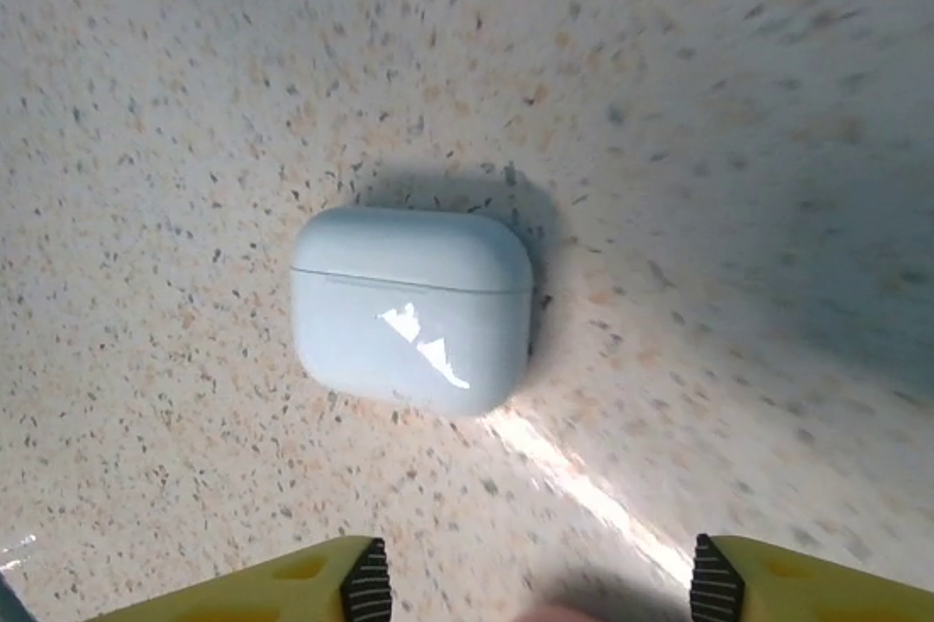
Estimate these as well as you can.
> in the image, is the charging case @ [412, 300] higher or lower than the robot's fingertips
higher
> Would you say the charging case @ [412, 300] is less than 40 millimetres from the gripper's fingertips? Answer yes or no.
no
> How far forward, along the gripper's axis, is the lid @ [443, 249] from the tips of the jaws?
0.06 metres
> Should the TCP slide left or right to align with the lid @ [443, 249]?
left
